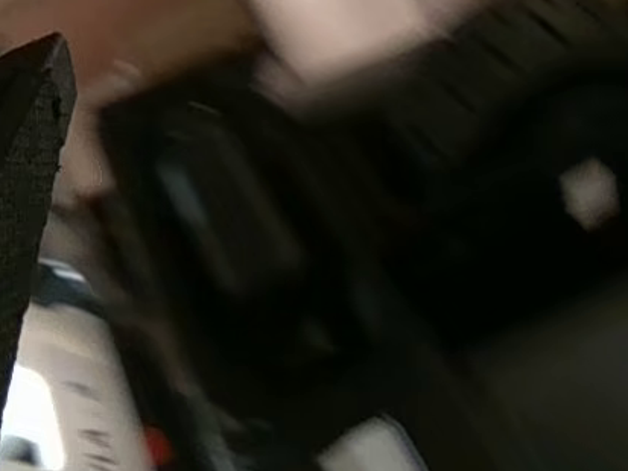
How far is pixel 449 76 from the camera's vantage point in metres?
0.43

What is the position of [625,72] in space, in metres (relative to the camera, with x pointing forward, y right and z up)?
(0.412, 0.135, 0.071)

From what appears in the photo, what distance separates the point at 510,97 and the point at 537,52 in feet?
0.08

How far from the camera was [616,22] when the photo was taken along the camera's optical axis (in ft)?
1.37

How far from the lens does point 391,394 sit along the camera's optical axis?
0.35 meters

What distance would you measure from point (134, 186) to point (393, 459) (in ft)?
0.58

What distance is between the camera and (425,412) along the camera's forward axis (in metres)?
0.35

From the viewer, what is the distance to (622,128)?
16.91 inches

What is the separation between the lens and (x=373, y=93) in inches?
17.67

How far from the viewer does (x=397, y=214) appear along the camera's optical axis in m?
0.43

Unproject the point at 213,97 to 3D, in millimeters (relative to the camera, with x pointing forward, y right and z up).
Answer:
(470, -47, 67)

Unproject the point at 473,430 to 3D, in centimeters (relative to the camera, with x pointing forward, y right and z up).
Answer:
(35.1, 5.6, -6.7)

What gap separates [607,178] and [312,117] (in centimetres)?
13.9

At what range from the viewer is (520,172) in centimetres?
43.1

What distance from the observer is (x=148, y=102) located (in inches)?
18.58
